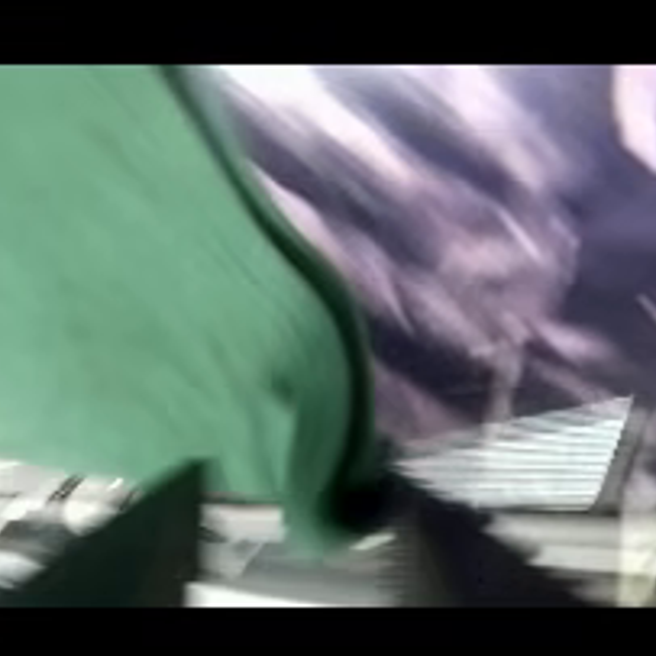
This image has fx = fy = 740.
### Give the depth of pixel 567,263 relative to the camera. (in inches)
4.8 inches

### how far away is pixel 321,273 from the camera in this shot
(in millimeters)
146 millimeters

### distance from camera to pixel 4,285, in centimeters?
20.0 centimeters

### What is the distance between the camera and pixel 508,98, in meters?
0.110 meters

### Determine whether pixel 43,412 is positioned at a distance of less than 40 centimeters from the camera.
yes

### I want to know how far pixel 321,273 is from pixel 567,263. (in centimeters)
4.6 centimeters

